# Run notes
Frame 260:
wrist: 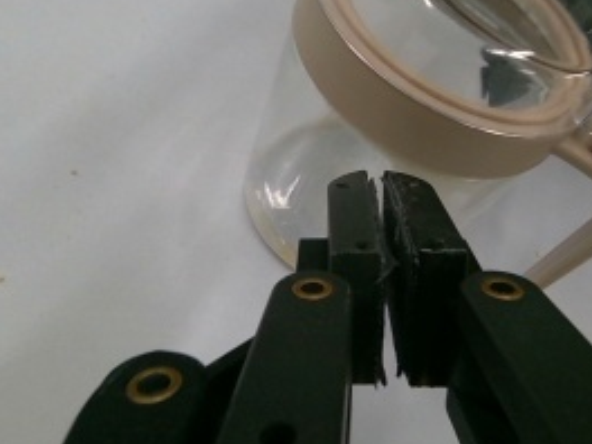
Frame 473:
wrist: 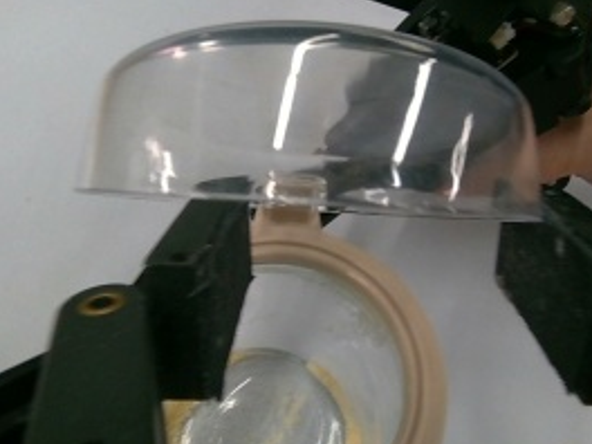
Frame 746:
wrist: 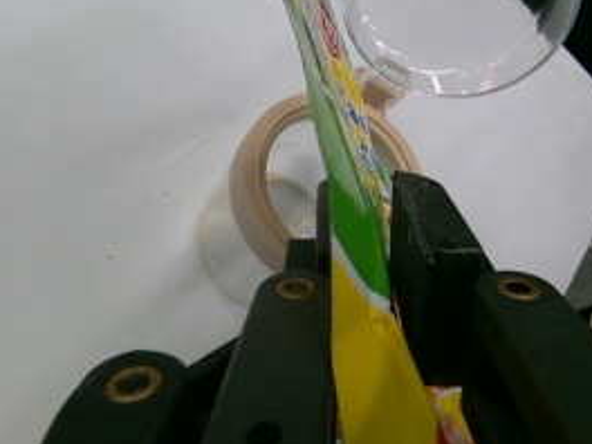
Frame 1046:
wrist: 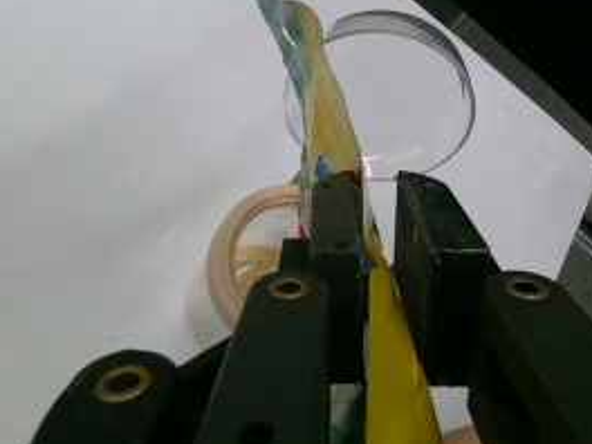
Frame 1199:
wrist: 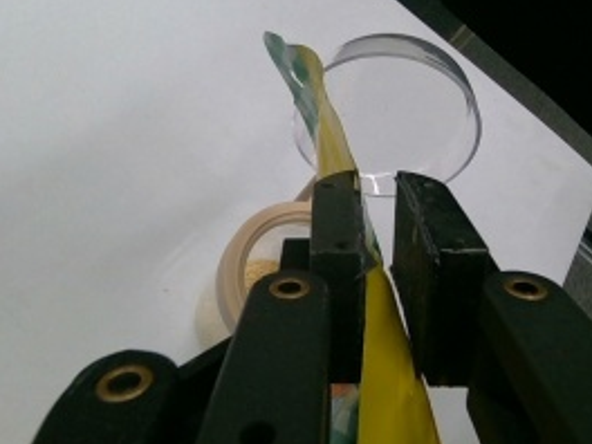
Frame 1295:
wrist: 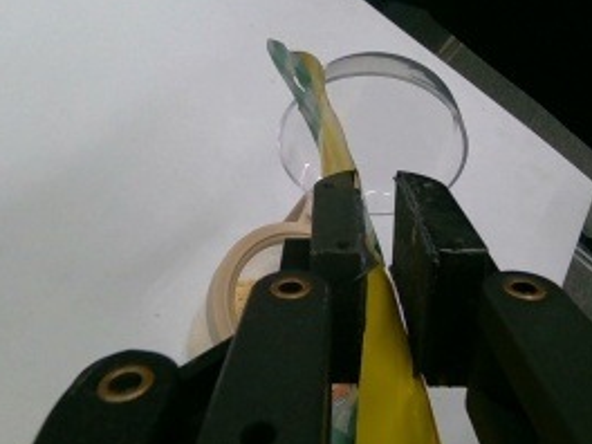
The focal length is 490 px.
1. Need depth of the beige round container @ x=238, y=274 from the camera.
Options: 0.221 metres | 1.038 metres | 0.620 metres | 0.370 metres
0.221 metres
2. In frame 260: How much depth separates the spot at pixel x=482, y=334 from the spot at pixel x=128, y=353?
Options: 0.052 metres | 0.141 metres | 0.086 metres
0.086 metres
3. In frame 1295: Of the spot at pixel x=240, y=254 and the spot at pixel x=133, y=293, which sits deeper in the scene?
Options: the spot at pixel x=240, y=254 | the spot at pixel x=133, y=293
the spot at pixel x=133, y=293
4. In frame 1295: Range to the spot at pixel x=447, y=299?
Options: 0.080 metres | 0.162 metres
0.080 metres
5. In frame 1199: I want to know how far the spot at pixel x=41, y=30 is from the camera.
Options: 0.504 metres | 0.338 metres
0.338 metres
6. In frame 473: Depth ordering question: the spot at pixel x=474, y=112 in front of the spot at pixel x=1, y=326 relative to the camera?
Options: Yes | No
Yes
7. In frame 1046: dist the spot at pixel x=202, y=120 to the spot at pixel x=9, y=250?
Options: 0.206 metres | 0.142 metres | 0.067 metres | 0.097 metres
0.142 metres
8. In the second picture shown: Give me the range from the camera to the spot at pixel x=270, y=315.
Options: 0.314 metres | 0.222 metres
0.222 metres
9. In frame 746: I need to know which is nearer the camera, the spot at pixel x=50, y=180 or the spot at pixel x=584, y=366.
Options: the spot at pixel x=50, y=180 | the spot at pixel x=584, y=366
the spot at pixel x=584, y=366
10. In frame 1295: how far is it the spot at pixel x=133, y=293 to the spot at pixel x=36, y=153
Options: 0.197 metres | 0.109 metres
0.109 metres
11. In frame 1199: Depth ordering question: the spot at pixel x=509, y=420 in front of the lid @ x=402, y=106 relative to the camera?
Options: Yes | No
Yes
